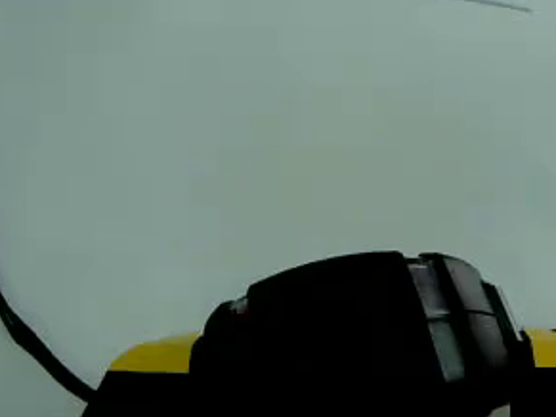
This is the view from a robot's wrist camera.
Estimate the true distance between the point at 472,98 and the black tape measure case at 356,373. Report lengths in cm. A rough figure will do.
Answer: around 25 centimetres
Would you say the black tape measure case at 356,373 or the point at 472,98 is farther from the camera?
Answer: the point at 472,98
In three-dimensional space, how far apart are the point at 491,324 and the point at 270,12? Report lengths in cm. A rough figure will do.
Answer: around 32 centimetres
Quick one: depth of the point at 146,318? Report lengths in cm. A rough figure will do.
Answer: around 16 centimetres
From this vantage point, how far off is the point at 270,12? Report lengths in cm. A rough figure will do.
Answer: around 33 centimetres
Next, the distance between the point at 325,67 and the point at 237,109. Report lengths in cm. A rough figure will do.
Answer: around 8 centimetres
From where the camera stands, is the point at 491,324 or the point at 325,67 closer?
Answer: the point at 491,324
